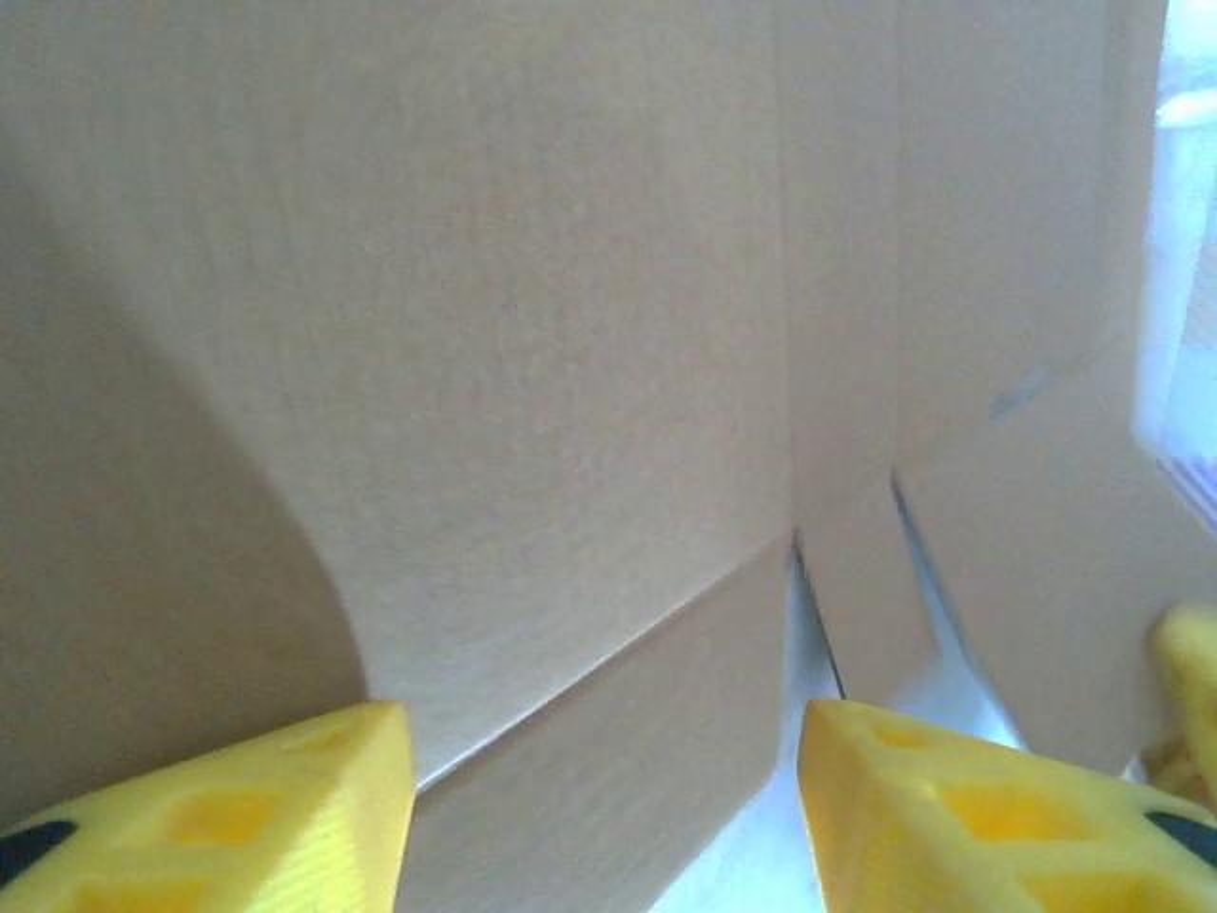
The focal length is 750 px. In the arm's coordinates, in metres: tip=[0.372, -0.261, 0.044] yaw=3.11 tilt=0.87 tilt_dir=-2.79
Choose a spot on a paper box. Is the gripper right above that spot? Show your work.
Paper box: at (533, 343)
Where the gripper would land: (481, 682)
Error right in the image ≈ 0.010 m
Error up in the image ≈ 0.048 m
Image right, in the arm's axes = (cos(yaw), sin(yaw)) = (cos(3.11), sin(3.11)) = (-1.000, 0.032)
Image up, in the arm's axes = (-sin(yaw), cos(yaw)) = (-0.032, -1.000)
Move = error right · image right + error up · image up = 0.010 · (-1.000, 0.032) + 0.048 · (-0.032, -1.000) = (-0.012, -0.048) m
Target = tip + move = (0.372, -0.261) + (-0.012, -0.048) = (0.360, -0.309) m
Length of the move = √((-0.012)² + (-0.048)²) = 0.049 m
Lined up (within 0.02 m)? 0.049 ≥ 0.02, so no
